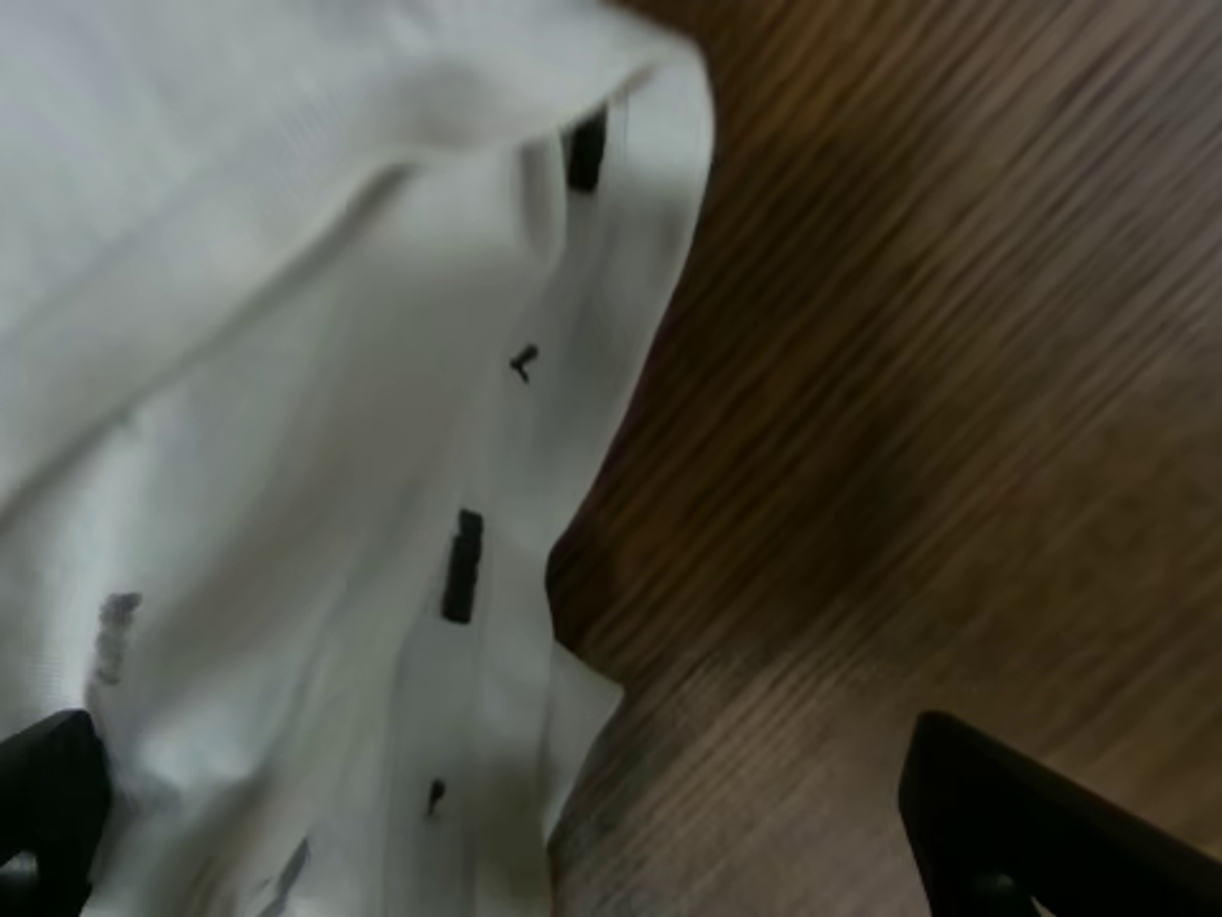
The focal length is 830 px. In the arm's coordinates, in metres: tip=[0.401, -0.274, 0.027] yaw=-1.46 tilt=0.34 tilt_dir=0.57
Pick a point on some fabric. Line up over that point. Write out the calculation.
Fabric: pixel (143, 255)
Spot straight below the gripper: (536, 655)
Error right in the image ~ -0.058 m
Error up in the image ~ 0.059 m
Image right, in the arm's axes = (cos(yaw), sin(yaw)) = (cos(-1.46), sin(-1.46)) = (0.111, -0.994)
Image up, in the arm's axes = (-sin(yaw), cos(yaw)) = (0.994, 0.111)
Move = error right * image right + error up * image up = -0.058 * (0.111, -0.994) + 0.059 * (0.994, 0.111) = (0.052, 0.064) m
New position = tip + move = (0.401, -0.274) + (0.052, 0.064) = (0.453, -0.210) m
Length of the move = sqrt(0.052**2 + 0.064**2) = 0.082 m
Lined up before moving (within 0.02 m)? 0.082 >= 0.02, so no
